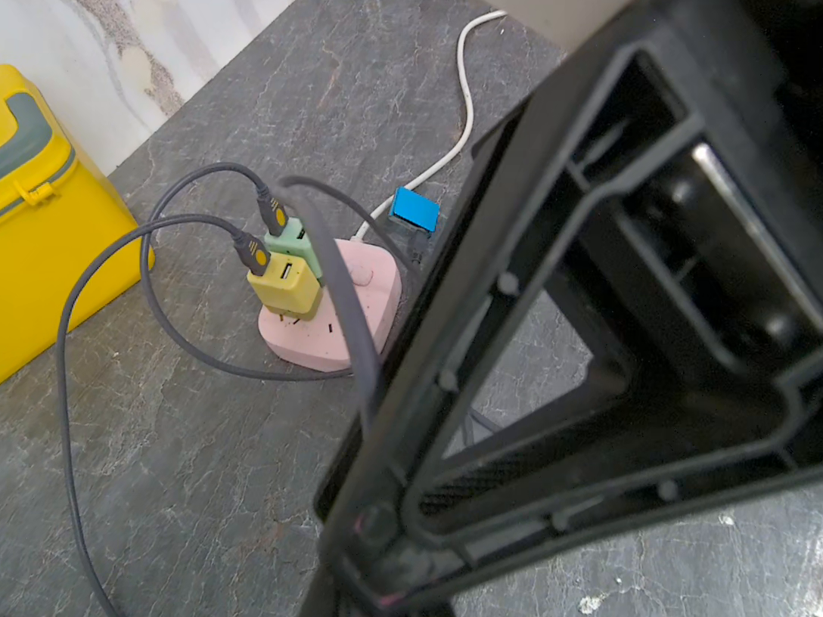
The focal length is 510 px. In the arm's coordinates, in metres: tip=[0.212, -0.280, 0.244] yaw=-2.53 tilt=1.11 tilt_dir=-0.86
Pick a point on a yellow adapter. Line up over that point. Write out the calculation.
Yellow adapter: at (285, 286)
Going straight down, the gripper lands at: (372, 570)
Offset right in the image: about -0.092 m
Offset up in the image: about 0.188 m
Image right, in the arm's axes = (cos(yaw), sin(yaw)) = (cos(-2.53), sin(-2.53)) = (-0.819, -0.574)
Image up, in the arm's axes = (-sin(yaw), cos(yaw)) = (0.574, -0.819)
Move = offset right * image right + offset up * image up = -0.092 * (-0.819, -0.574) + 0.188 * (0.574, -0.819) = (0.183, -0.101) m
Goal = tip + move = (0.212, -0.280) + (0.183, -0.101) = (0.395, -0.381) m
Length of the move = sqrt(0.183^2 + (-0.101)^2) = 0.209 m
Already lined up (within 0.02 m)? 0.209 >= 0.02, so no
